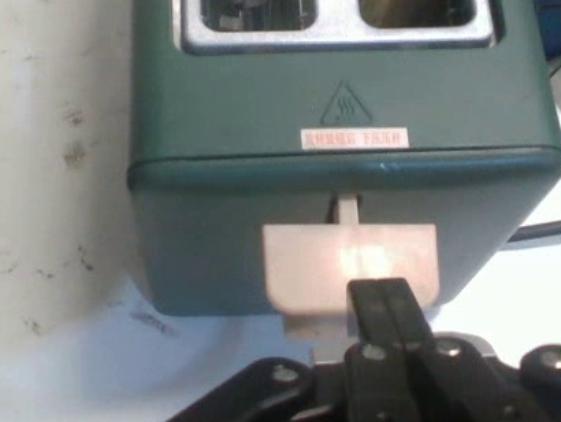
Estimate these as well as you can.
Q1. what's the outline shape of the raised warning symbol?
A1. A triangle

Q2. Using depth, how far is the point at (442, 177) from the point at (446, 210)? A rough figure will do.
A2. 1 inch

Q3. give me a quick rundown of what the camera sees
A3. A dark green toaster with a silver-framed top sits on a white, scuffed surface. A pale beige lever sticks out of its near side, with a small label above it. Black gripper fingers reach in from the bottom of the view, right by the lever.

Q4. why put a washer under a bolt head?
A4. It spreads the clamping load and protects the surface underneath.

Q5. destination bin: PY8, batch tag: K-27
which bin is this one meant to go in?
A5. Bin PY8

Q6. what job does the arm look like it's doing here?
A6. It looks like it's about to press down the toaster's lever.

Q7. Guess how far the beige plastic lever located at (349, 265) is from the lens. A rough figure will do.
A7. 9 inches

